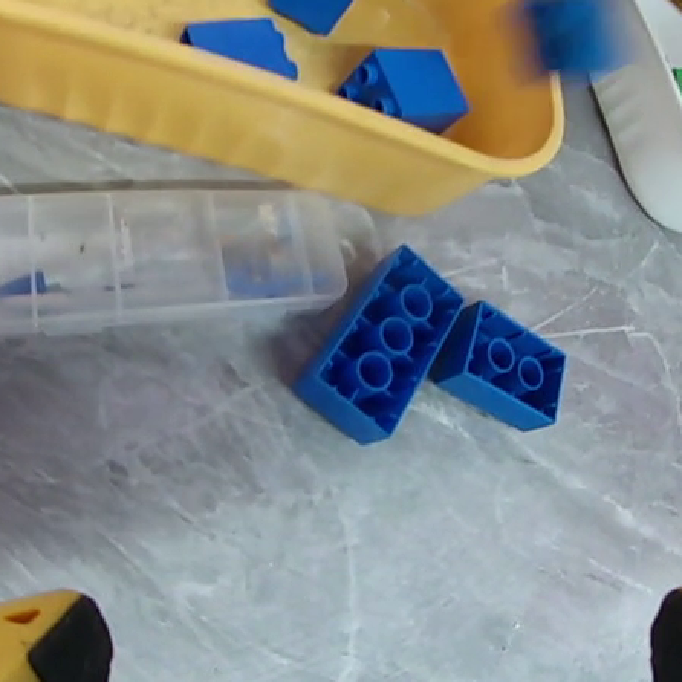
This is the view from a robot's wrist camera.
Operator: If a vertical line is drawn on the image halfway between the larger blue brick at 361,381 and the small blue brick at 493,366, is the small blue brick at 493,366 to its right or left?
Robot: Right
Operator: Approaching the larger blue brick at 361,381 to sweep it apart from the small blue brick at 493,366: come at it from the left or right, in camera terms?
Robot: Right
